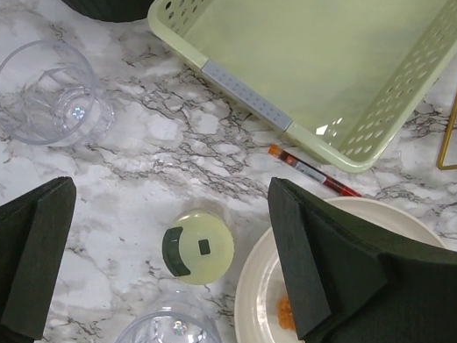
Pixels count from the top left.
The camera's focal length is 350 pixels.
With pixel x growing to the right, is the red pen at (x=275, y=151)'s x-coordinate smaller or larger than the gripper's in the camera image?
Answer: larger
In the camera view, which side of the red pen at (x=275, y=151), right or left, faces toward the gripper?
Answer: left
